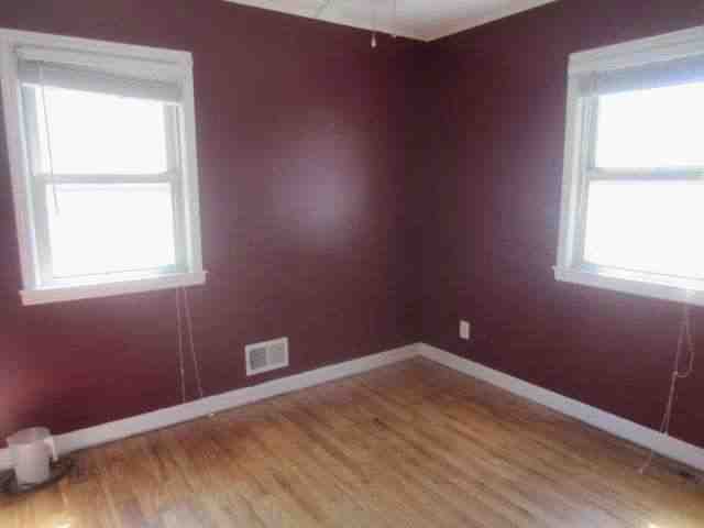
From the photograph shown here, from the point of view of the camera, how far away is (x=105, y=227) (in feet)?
8.97

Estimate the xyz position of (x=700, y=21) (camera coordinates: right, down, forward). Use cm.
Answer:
(162, -113, 231)

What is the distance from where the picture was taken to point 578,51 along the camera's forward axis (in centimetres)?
279

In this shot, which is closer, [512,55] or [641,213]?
[641,213]

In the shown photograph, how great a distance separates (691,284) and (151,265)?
291cm

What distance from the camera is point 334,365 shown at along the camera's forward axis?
3637mm

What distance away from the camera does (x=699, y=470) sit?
2.48 metres

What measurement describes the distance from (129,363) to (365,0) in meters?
2.55

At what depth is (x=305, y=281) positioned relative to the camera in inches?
135

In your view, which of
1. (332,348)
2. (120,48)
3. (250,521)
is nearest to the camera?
(250,521)

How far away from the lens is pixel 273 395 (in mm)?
3357

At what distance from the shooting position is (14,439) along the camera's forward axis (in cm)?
240

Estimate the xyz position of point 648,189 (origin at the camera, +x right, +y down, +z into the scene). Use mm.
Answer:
(1569, -393, 2629)

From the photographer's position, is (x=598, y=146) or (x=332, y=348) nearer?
(x=598, y=146)

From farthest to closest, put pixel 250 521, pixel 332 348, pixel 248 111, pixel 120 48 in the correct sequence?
pixel 332 348 → pixel 248 111 → pixel 120 48 → pixel 250 521

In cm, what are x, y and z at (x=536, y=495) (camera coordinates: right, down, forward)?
(86, 108, 232)

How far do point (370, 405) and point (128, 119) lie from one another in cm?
225

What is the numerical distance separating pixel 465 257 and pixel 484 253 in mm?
179

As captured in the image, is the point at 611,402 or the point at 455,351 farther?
the point at 455,351

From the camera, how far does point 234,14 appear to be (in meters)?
2.92

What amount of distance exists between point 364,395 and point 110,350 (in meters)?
1.62

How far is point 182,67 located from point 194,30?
23 centimetres

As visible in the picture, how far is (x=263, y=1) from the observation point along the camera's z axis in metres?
2.96
